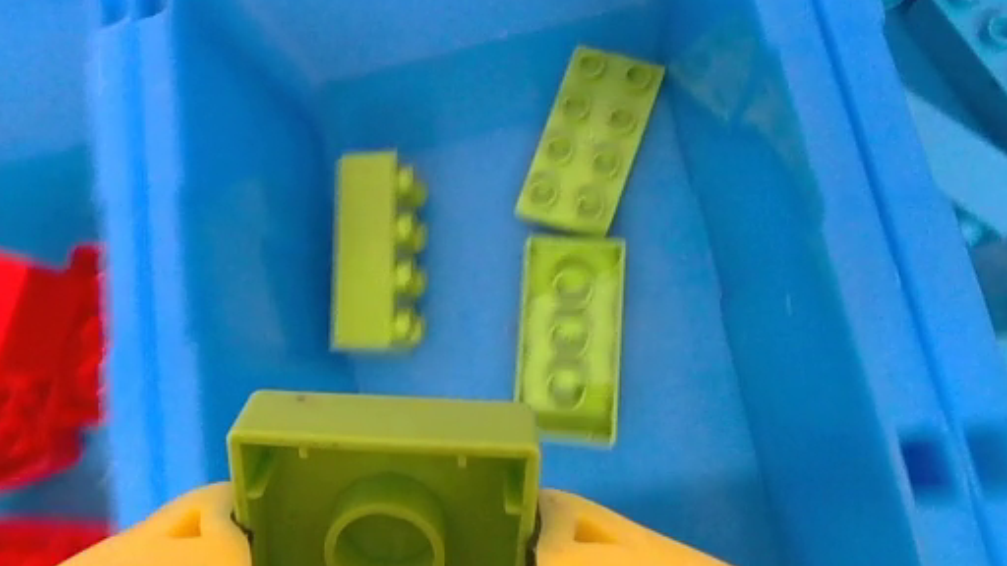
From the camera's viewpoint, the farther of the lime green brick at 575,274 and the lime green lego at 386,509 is the lime green brick.
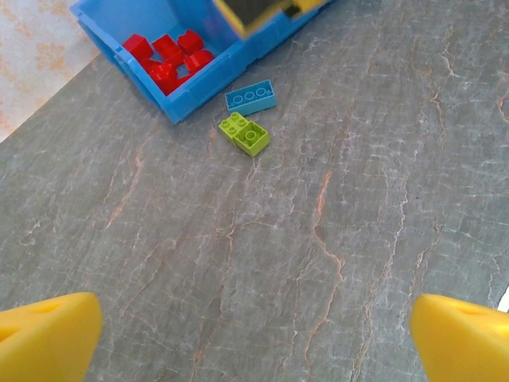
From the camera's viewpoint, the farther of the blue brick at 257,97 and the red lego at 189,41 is the red lego.
